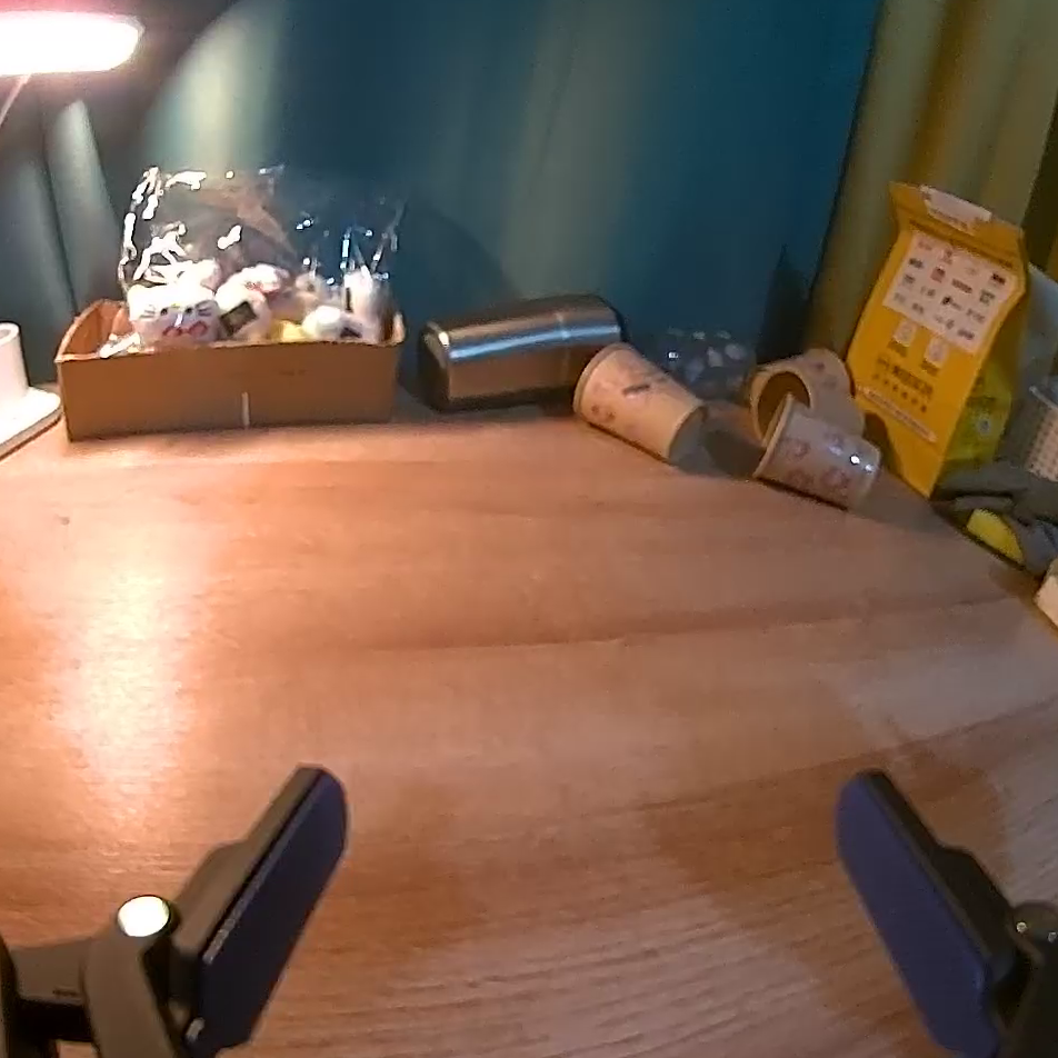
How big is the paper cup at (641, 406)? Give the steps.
True span ~ 9.7 cm
Edges: (584, 368), (693, 440)
Span in pixels = sqrt((693 - 584)**2 + (440 - 368)**2) = 131 px
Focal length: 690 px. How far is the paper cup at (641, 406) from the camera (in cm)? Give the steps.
Distance from the camera = focal length * true span / span in pixels = 690 * 9.7 / 131 = 51.1 cm
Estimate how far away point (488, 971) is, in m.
0.20
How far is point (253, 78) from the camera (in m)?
0.34
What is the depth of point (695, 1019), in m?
0.20
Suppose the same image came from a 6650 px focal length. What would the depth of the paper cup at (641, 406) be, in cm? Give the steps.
Distance from the camera = focal length * true span / span in pixels = 6650 * 9.7 / 131 = 492.4 cm
